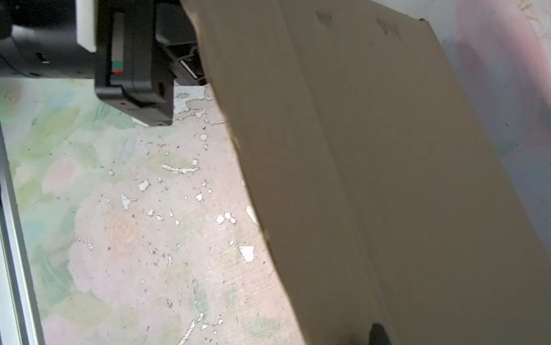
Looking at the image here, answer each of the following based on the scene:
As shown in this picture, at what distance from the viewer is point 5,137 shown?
1.417ft

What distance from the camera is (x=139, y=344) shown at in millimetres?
342

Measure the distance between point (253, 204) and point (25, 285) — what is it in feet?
1.34

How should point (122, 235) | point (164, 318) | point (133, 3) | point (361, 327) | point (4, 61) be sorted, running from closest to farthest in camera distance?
point (361, 327)
point (133, 3)
point (4, 61)
point (164, 318)
point (122, 235)

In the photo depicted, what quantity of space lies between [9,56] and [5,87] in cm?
29.3

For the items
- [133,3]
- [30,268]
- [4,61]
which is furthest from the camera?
[30,268]

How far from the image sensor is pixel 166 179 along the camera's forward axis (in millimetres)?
354

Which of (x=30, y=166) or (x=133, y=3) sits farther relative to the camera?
(x=30, y=166)

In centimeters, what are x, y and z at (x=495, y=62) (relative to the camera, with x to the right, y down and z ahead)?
(20.6, -9.7, 25.2)

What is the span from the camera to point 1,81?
446mm

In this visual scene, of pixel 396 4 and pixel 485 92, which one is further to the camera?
pixel 396 4

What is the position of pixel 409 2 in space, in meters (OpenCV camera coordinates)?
(0.135, -0.161, 0.288)

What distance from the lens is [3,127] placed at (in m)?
0.43

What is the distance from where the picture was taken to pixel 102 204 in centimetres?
37.6

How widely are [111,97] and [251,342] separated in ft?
0.74

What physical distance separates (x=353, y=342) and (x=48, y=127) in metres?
0.43

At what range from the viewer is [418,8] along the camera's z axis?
0.28 meters

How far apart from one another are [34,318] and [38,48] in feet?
0.98

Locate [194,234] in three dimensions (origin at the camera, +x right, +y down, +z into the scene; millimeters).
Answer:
(-75, 57, 335)

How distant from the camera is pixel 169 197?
0.35 meters

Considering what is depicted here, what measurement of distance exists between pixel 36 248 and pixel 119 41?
0.31 m

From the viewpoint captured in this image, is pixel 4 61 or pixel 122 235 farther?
pixel 122 235

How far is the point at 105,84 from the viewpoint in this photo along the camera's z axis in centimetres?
17.8
